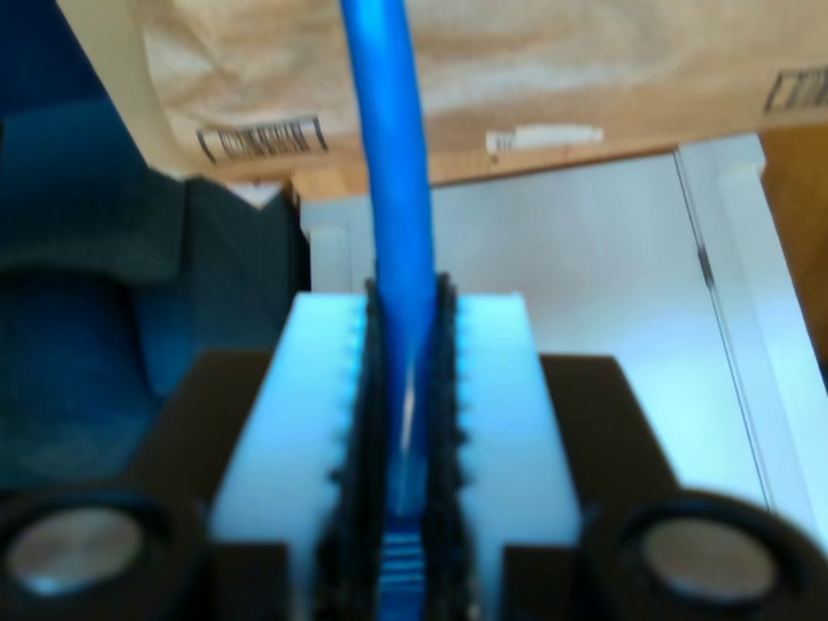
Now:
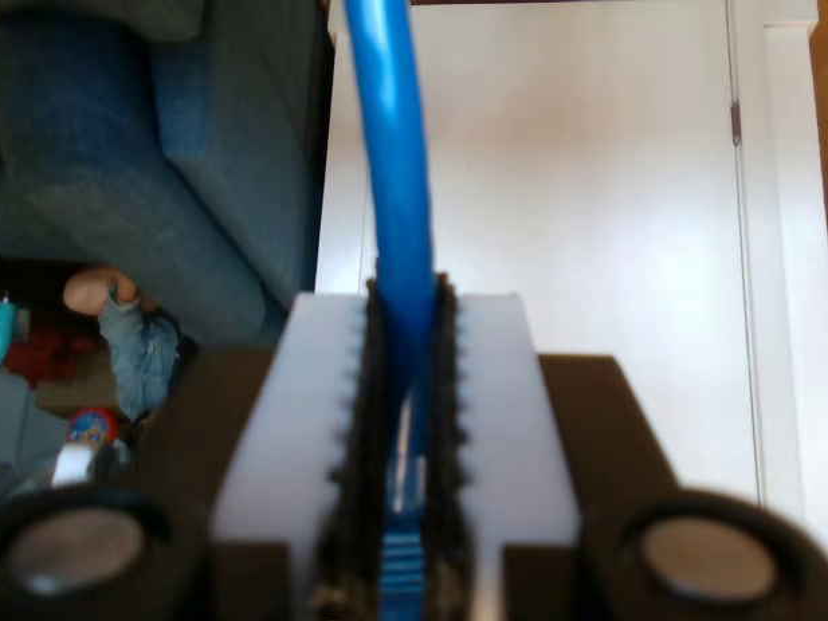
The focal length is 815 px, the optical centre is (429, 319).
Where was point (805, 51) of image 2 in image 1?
[759, 190]
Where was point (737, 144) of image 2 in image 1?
[710, 286]
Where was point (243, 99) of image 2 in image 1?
[228, 321]
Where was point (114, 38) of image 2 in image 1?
[98, 293]
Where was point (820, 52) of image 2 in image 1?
[773, 188]
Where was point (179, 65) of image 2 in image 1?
[163, 305]
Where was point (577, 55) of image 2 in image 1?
[543, 223]
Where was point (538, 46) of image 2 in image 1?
[504, 218]
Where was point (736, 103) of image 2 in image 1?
[702, 249]
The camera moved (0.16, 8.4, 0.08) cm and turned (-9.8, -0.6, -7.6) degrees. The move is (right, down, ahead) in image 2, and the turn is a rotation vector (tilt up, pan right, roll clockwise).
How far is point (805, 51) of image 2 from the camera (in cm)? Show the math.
Same point in image 1: (759, 190)
Lens distortion: small
With the camera's turn undone = (759, 190) rotated by (9.8, 0.6, 7.6) degrees = (806, 90)
Disparity in y = 90 - 51 = 39 px
Pixels from centre = 90 - 319 = -229 px
Depth = (focal length × move down - pixels from centre × move ahead) / disparity = (815 × 8.4 - (-229) × 0.08) / 39 = (6846 - (-18.32)) / 39 = 6864.32 / 39 = 176.0 cm
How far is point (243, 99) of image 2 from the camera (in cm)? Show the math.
Same point in image 1: (228, 321)
Lens distortion: small
With the camera's turn undone = (228, 321) rotated by (9.8, 0.6, 7.6) degrees = (245, 154)
Disparity in y = 154 - 99 = 55 px
Pixels from centre = 154 - 319 = -165 px
Depth = (focal length × move down - pixels from centre × move ahead) / disparity = (815 × 8.4 - (-165) × 0.08) / 55 = (6846 - (-13.2)) / 55 = 6859.2 / 55 = 124.7 cm
